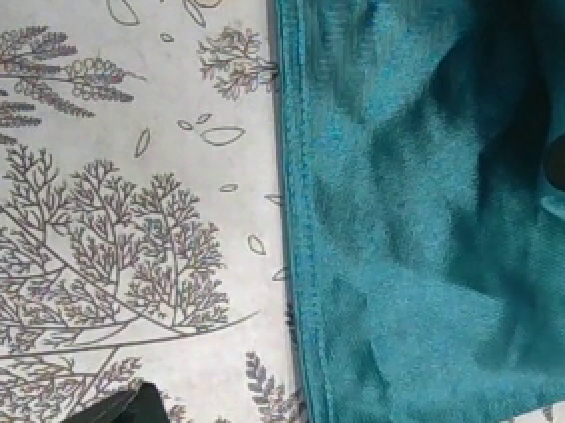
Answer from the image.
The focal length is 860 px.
1. 100mm: is the point at x=82, y=310 farther than that from the camera? True or false?
True
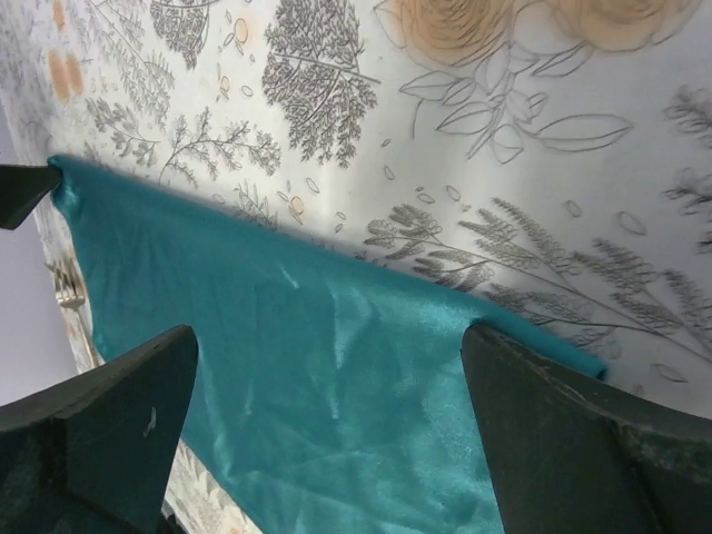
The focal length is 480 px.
2. 30mm: is the point at x=81, y=503 farther than that from the camera? True or false?
True
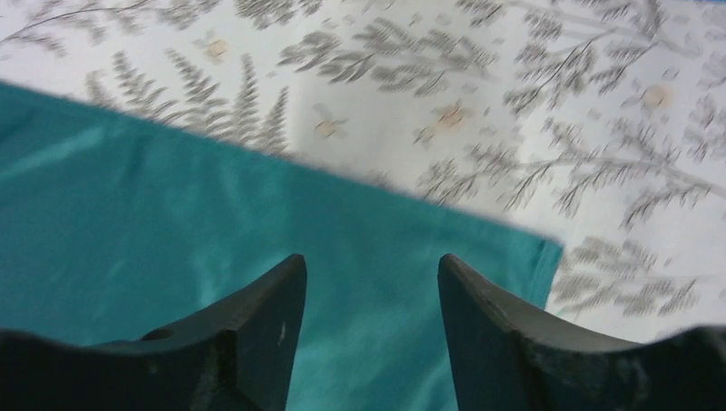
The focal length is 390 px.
3. 300mm: is the point at x=502, y=142 farther than that from the camera? True or false?
False
